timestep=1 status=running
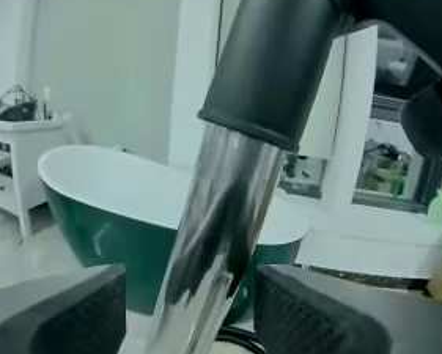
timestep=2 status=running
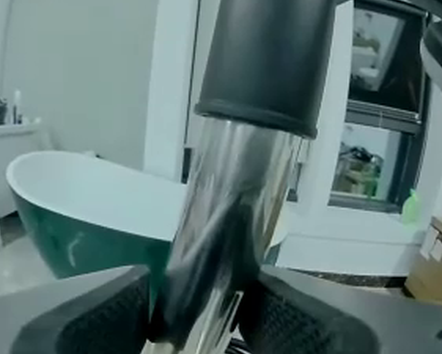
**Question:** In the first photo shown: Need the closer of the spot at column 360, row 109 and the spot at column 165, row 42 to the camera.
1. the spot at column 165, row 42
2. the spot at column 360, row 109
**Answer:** 2

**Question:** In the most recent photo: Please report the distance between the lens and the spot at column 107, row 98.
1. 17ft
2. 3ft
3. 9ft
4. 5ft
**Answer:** 4

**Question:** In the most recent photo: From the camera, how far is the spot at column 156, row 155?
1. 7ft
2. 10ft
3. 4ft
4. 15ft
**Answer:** 3

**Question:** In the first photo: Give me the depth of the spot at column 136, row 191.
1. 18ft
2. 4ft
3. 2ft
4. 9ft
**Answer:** 2

